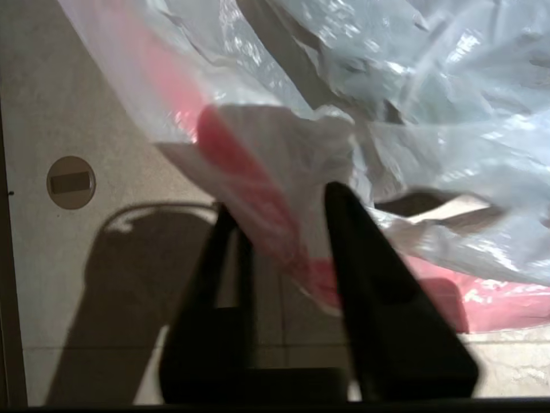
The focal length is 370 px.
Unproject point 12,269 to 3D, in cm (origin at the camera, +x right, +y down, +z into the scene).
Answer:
(-31.1, 7.5, 41.8)

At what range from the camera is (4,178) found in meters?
0.42

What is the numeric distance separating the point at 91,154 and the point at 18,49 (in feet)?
0.51

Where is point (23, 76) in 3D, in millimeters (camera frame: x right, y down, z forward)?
(-295, -153, 417)

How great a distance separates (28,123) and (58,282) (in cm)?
18.9

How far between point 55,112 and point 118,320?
25.0cm

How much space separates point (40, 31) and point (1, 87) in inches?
3.21

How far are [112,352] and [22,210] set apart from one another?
19.7 centimetres

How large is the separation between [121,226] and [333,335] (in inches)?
10.13

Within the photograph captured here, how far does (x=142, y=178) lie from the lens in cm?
40.2

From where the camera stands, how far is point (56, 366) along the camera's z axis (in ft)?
1.38

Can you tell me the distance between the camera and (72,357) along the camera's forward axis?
0.42 m

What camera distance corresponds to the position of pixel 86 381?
1.358ft

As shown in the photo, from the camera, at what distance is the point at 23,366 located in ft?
1.39

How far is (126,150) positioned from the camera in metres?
0.40

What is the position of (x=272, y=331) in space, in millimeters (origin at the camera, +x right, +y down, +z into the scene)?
(-3, 131, 391)

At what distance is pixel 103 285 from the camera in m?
0.41

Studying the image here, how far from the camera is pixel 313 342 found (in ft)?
1.26
